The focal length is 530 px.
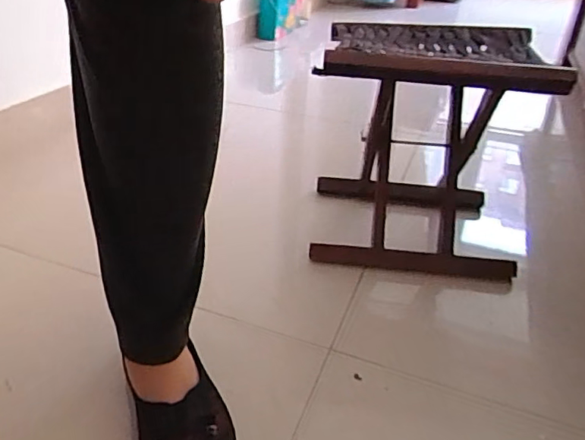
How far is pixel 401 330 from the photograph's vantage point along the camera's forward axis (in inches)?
43.39

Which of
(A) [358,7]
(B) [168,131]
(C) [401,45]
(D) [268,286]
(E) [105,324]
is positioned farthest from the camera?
(D) [268,286]

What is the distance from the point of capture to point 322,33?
7.921 ft

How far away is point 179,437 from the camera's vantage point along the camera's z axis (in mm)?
497

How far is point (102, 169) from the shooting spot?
484 millimetres

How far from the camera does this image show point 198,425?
1.686ft

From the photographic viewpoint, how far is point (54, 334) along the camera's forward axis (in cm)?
83.3

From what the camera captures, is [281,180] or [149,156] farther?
[281,180]

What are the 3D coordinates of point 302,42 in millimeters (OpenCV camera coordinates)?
(44, -815, 2435)

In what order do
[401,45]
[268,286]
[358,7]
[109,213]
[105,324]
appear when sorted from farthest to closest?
[268,286] > [358,7] > [105,324] > [401,45] > [109,213]

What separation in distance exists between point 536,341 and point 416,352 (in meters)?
0.42

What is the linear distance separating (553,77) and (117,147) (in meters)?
0.64

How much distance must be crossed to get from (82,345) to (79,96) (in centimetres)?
48.1

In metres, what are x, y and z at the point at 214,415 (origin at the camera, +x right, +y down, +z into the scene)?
(-0.078, 0.194, 0.532)

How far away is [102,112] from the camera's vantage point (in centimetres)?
45.2

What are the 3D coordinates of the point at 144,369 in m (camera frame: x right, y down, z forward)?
(-0.152, 0.153, 0.543)

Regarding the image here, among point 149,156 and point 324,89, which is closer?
point 149,156

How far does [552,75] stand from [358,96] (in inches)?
64.43

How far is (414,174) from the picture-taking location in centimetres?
109.1

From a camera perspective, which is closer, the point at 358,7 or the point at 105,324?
the point at 105,324

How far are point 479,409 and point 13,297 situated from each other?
73.3 cm

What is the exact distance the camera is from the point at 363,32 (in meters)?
0.78

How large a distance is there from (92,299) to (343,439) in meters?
0.47
